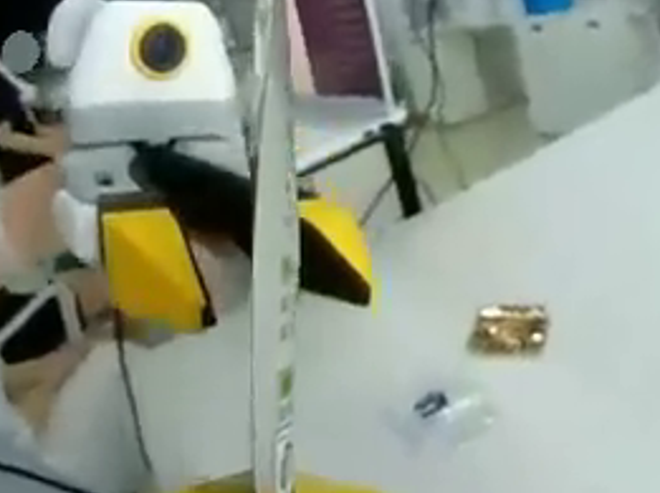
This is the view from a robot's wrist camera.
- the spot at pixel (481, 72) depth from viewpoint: 3512 mm.
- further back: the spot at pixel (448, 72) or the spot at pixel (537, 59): The spot at pixel (448, 72).
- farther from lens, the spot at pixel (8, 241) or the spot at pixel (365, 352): The spot at pixel (365, 352).
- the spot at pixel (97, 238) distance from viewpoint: 174 mm.
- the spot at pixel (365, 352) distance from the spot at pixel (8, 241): 299 mm.
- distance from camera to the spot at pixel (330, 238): 165 mm.
